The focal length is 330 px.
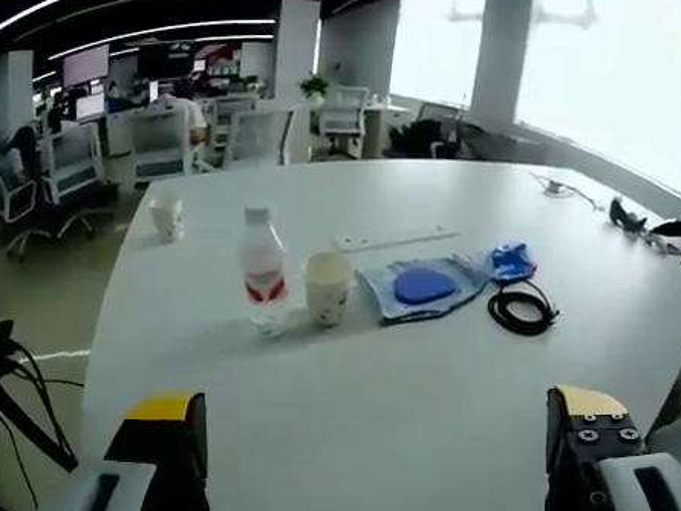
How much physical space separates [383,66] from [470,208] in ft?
14.18

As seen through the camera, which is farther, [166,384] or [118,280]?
[118,280]

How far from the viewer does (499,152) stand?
2360 millimetres

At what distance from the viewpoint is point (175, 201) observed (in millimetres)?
601

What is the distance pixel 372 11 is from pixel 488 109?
9.936 ft

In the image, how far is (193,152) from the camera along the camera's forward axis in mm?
2079

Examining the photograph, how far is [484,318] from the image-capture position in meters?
0.46

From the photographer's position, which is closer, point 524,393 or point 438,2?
point 524,393

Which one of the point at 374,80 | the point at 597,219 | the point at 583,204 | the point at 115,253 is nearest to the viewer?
the point at 597,219

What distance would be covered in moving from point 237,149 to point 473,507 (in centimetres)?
178.0

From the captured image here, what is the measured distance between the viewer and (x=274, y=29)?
4.71m

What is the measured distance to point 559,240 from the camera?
0.72m

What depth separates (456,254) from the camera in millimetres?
628

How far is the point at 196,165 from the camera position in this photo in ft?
6.83

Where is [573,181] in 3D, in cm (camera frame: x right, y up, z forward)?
(124.0, 40.7, 138.1)

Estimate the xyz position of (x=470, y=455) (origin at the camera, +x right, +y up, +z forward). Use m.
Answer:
(0.131, -0.209, 0.271)

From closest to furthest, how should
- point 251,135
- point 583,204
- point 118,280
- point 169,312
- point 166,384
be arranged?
1. point 166,384
2. point 169,312
3. point 118,280
4. point 583,204
5. point 251,135

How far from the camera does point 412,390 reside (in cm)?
34.8

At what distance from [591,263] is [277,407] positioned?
76.9 cm

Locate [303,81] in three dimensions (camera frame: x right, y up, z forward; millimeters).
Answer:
(-469, 2058, 3448)

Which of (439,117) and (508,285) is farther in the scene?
(439,117)

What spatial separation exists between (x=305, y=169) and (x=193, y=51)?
2.66 metres

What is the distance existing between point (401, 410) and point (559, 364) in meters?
0.25
